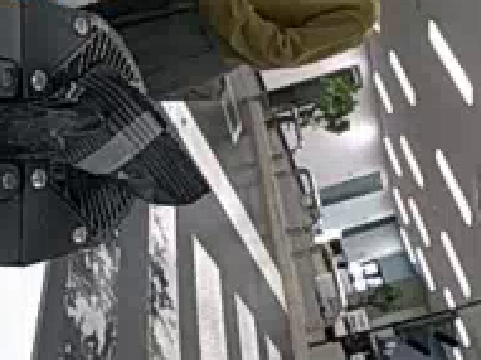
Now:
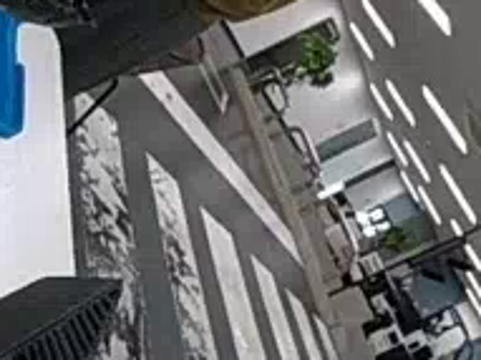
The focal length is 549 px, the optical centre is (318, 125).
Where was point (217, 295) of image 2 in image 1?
[193, 334]
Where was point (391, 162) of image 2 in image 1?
[393, 218]
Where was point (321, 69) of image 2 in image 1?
[338, 115]
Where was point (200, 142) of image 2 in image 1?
[206, 170]
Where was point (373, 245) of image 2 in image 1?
[362, 300]
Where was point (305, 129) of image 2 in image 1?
[313, 172]
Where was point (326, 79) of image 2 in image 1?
[342, 126]
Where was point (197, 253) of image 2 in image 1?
[181, 285]
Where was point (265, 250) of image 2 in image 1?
[251, 290]
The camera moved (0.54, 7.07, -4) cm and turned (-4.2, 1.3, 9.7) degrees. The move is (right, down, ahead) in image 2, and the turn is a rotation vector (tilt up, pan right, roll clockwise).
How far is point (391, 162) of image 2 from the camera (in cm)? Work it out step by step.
In image 1: (393, 218)
Lens distortion: small
Without the rotation = (393, 218) rotated by (4.2, -1.3, -9.7) degrees = (391, 164)
Shift in y = 164 - 162 = 2 px, too small to triangulate
Depth ≈ 816.6 cm
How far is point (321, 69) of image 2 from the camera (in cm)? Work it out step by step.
In image 1: (338, 115)
Lens distortion: small
Without the rotation = (338, 115) rotated by (4.2, -1.3, -9.7) degrees = (320, 73)
Shift in y = 73 - 69 = 4 px, too small to triangulate
Depth ≈ 798.6 cm
